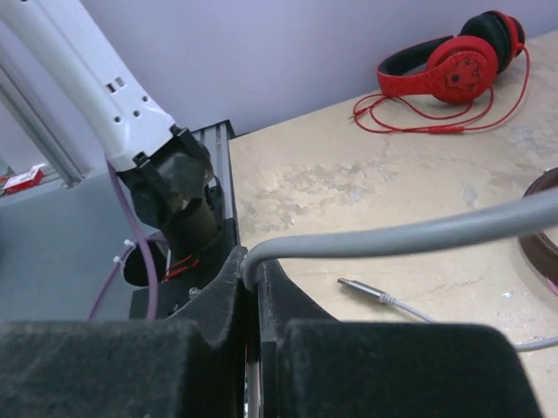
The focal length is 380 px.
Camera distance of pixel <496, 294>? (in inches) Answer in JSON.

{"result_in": 13.0}

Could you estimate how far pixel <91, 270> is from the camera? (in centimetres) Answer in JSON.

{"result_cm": 48.5}

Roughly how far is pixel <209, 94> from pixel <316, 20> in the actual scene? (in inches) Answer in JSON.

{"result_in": 8.3}

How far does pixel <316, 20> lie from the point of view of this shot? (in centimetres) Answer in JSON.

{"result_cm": 60.3}

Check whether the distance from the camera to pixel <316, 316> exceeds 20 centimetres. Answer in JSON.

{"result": false}

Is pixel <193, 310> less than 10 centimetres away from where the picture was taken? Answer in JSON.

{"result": true}

